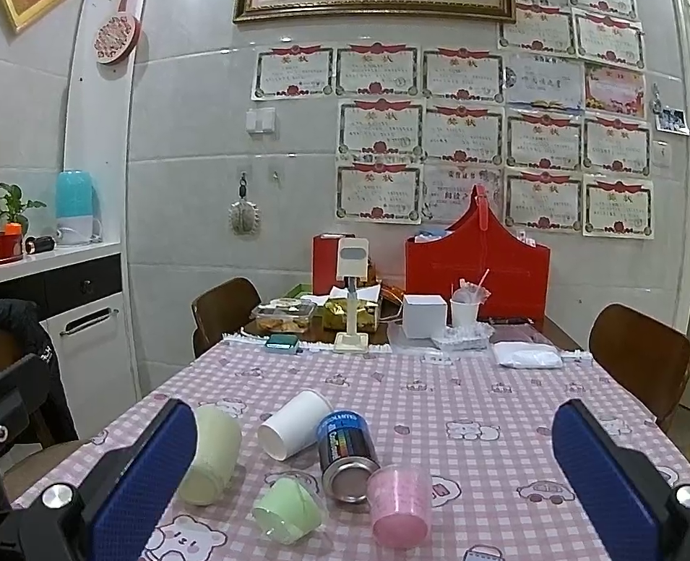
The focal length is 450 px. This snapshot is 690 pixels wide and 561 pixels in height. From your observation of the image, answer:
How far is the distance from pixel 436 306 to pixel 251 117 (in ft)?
3.00

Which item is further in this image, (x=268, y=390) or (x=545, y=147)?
(x=545, y=147)

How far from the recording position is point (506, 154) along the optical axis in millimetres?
1322

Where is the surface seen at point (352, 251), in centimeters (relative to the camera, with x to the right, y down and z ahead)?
(1.5, -6.1, 95.1)

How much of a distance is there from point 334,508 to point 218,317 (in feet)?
2.42

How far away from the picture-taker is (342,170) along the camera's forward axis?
142.1 cm

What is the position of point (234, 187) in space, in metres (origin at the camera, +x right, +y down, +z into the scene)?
(-0.383, -0.318, 1.488)

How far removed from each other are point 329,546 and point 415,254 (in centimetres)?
95.3

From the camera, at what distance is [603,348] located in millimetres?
998

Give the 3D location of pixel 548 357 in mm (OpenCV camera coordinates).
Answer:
(414, 159, 837)

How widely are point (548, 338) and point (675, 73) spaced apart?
1125 millimetres

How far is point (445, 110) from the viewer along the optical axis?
4.368ft

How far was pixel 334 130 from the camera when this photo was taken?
55.18 inches

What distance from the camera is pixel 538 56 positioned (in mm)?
1242

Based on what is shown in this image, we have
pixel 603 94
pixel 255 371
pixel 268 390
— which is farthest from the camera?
pixel 603 94

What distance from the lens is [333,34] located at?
1343 mm

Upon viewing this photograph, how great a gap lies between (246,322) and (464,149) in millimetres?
852

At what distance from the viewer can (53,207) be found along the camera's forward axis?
1456 millimetres

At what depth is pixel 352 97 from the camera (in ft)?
4.50

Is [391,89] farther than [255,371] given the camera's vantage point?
Yes

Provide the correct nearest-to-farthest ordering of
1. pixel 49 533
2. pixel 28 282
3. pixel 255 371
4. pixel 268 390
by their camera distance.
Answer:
1. pixel 49 533
2. pixel 268 390
3. pixel 255 371
4. pixel 28 282

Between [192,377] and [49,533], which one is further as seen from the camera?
[192,377]

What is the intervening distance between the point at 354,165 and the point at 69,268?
40.24 inches
